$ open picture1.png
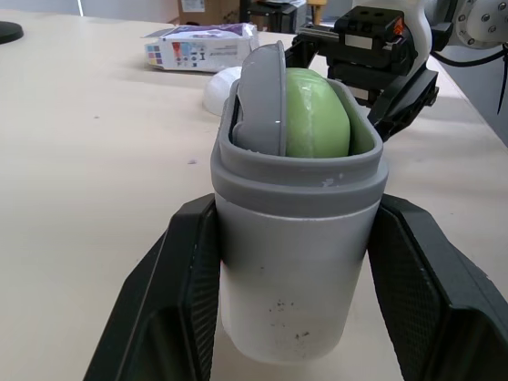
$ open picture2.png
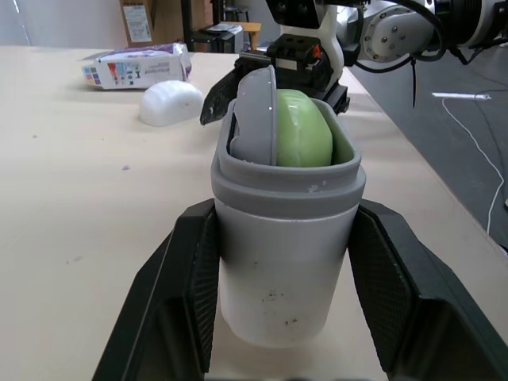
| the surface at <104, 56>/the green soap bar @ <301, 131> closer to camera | The green soap bar @ <301, 131>. |
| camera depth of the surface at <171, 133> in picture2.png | 311mm. |
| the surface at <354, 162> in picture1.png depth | 69mm. |
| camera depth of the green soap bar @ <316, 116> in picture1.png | 82mm. |
